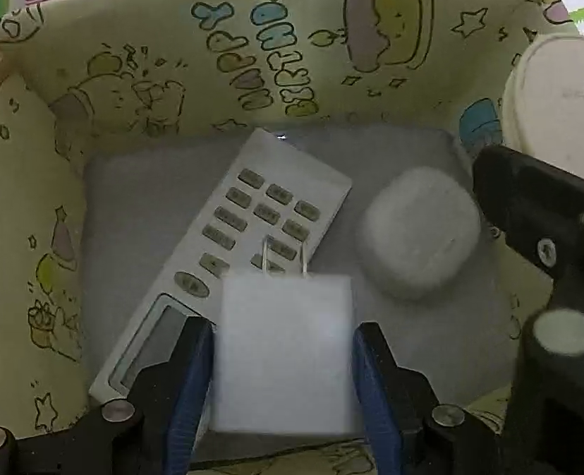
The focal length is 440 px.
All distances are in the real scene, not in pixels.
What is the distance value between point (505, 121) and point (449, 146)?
0.098m

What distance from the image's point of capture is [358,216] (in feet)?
0.591

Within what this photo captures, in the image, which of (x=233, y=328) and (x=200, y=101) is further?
(x=200, y=101)

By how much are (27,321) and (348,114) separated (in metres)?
0.141

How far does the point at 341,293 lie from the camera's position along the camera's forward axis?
10.8cm

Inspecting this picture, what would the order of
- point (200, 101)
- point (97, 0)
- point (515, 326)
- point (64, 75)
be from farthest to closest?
point (515, 326) → point (200, 101) → point (64, 75) → point (97, 0)

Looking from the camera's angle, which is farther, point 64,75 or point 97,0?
point 64,75

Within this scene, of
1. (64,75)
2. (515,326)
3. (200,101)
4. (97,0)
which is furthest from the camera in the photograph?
(515,326)

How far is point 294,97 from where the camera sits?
154 millimetres

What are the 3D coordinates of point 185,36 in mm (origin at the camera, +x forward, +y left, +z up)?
(114, 31, 58)

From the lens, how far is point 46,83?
11.8cm

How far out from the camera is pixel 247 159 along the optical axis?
16.2 cm

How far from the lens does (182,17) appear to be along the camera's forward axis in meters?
0.107

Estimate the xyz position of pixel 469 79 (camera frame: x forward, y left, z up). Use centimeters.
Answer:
(15.5, -7.1, 6.2)

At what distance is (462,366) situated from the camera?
170 mm

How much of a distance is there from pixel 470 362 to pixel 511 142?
0.369 ft

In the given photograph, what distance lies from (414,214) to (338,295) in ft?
0.221

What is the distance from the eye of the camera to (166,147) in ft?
0.561

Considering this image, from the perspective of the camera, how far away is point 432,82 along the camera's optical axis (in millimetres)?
156

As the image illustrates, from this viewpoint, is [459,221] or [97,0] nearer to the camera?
[97,0]

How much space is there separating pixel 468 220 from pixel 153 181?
13.0cm

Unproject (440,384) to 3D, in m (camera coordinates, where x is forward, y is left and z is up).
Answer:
(0.167, -0.062, -0.062)

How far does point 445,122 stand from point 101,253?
0.525 ft
